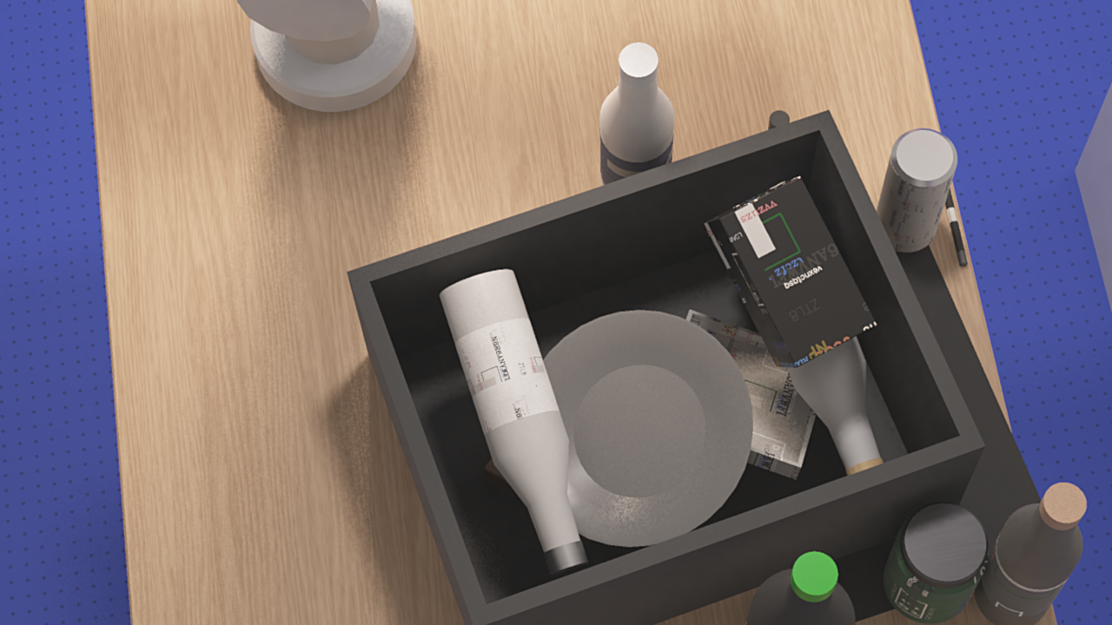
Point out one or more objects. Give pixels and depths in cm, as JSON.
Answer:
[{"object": "bottle", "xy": [1033, 558], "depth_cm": 167.7}, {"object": "plate", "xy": [649, 425], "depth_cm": 178.1}]

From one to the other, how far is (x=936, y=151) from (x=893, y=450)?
0.810ft

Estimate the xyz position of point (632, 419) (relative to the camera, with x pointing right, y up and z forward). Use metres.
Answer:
(0.059, -0.083, 1.785)

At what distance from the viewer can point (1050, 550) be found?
166.5cm

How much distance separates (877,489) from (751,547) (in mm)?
104

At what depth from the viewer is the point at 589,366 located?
179.8cm

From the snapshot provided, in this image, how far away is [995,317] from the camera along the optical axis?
2.82m

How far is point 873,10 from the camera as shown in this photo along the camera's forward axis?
204.3 centimetres

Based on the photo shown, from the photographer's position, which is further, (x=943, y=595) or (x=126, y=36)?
(x=126, y=36)

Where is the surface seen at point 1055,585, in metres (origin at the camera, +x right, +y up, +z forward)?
(0.372, -0.203, 1.712)

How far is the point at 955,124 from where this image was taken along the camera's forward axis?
115.00 inches

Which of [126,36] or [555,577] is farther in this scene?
[126,36]

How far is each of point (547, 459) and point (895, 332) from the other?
29.2 cm

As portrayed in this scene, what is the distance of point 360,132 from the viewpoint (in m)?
2.01

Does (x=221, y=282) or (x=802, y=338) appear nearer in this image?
(x=802, y=338)

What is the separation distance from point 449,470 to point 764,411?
10.33 inches

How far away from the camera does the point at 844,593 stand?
1.64m

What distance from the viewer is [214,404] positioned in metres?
1.91
